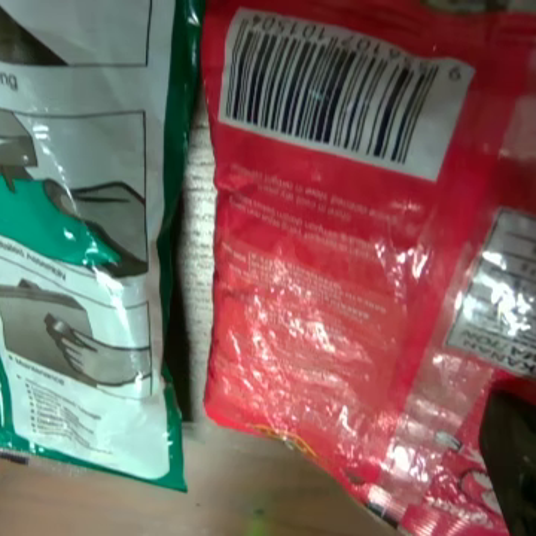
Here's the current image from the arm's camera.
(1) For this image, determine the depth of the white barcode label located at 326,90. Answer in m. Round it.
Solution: 0.08 m.
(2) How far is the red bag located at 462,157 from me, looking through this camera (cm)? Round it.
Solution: 8 cm.
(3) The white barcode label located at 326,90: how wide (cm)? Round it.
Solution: 2 cm.
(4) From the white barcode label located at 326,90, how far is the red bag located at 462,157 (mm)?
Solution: 25 mm.
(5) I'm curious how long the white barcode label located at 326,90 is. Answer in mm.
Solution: 41 mm.
